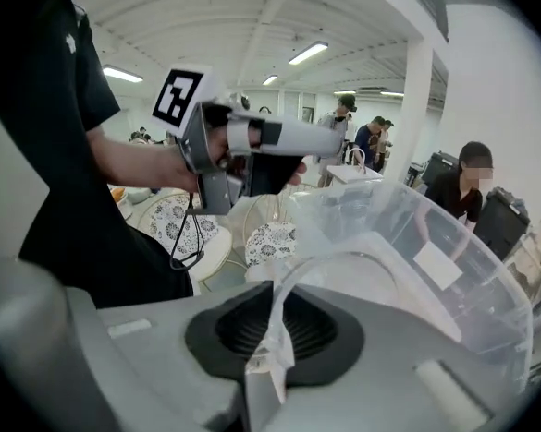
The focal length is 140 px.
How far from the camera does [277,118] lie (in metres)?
0.103

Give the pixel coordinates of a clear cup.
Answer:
(348,258)

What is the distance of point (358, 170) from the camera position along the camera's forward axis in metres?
1.666

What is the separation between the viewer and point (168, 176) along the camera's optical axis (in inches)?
6.59

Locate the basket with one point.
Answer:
(493, 259)

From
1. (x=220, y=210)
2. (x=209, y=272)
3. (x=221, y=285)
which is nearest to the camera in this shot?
(x=220, y=210)

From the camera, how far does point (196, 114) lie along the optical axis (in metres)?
0.097

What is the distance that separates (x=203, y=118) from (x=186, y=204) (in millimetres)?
886

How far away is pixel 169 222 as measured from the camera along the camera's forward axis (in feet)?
2.493

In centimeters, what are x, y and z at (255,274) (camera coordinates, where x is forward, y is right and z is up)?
(46.4, -5.2, -20.4)

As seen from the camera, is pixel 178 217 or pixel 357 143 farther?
pixel 357 143

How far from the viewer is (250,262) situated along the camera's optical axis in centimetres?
70.8

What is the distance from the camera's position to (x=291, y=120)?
10.3cm

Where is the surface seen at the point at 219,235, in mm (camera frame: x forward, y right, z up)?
(868, -327, -128)

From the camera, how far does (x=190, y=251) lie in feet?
2.518

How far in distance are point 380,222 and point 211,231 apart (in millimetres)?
916

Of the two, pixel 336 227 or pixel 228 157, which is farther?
pixel 336 227

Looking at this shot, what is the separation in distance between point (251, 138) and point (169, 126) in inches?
3.12

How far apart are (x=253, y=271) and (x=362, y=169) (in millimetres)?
2011
